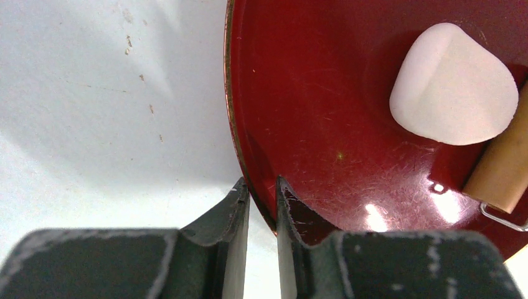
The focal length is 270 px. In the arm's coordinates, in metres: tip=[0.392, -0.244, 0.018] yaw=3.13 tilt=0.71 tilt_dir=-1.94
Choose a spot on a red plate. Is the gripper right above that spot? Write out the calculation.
Red plate: pixel (315, 52)
Spot straight below the gripper: (263, 184)
Gap right in the image ≈ 0.029 m
Gap up in the image ≈ 0.070 m
Image right, in the arm's axes = (cos(yaw), sin(yaw)) = (cos(3.13), sin(3.13)) = (-1.000, 0.012)
Image up, in the arm's axes = (-sin(yaw), cos(yaw)) = (-0.012, -1.000)
Move = gap right · image right + gap up · image up = 0.029 · (-1.000, 0.012) + 0.070 · (-0.012, -1.000) = (-0.030, -0.070) m
New position = tip + move = (0.392, -0.244) + (-0.030, -0.070) = (0.362, -0.314) m
Length of the move = √((-0.030)² + (-0.070)²) = 0.076 m
Lined up (within 0.02 m)? 0.076 ≥ 0.02, so no
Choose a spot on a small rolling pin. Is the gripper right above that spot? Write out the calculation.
Small rolling pin: pixel (497, 183)
Spot straight below the gripper: (263, 184)
Gap right in the image ≈ 0.158 m
Gap up in the image ≈ -0.010 m
Image right, in the arm's axes = (cos(yaw), sin(yaw)) = (cos(3.13), sin(3.13)) = (-1.000, 0.012)
Image up, in the arm's axes = (-sin(yaw), cos(yaw)) = (-0.012, -1.000)
Move = gap right · image right + gap up · image up = 0.158 · (-1.000, 0.012) + (-0.010) · (-0.012, -1.000) = (-0.158, 0.012) m
New position = tip + move = (0.392, -0.244) + (-0.158, 0.012) = (0.234, -0.232) m
Length of the move = √((-0.158)² + 0.012²) = 0.158 m
Lined up (within 0.02 m)? 0.158 ≥ 0.02, so no
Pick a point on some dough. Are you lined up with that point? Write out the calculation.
Dough: pixel (455, 93)
Spot straight below the gripper: (263, 184)
Gap right in the image ≈ 0.108 m
Gap up in the image ≈ 0.048 m
Image right, in the arm's axes = (cos(yaw), sin(yaw)) = (cos(3.13), sin(3.13)) = (-1.000, 0.012)
Image up, in the arm's axes = (-sin(yaw), cos(yaw)) = (-0.012, -1.000)
Move = gap right · image right + gap up · image up = 0.108 · (-1.000, 0.012) + 0.048 · (-0.012, -1.000) = (-0.109, -0.047) m
New position = tip + move = (0.392, -0.244) + (-0.109, -0.047) = (0.283, -0.291) m
Length of the move = √((-0.109)² + (-0.047)²) = 0.119 m
Lined up (within 0.02 m)? 0.119 ≥ 0.02, so no
